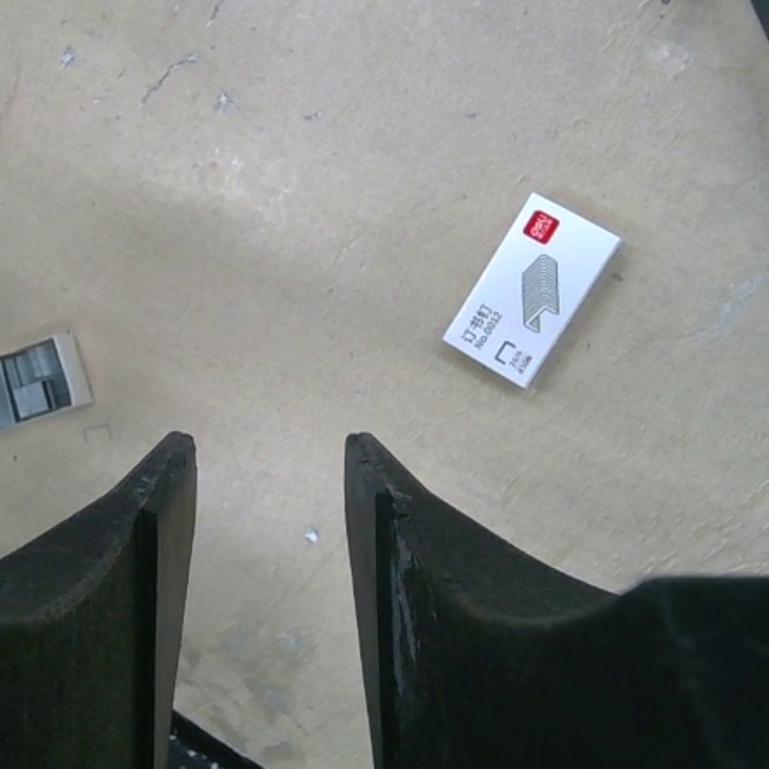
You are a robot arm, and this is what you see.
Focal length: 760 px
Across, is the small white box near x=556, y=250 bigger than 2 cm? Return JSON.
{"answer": true}
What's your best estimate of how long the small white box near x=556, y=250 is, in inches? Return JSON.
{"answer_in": 2.1}
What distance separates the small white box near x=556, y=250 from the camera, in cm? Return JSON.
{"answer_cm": 23.1}
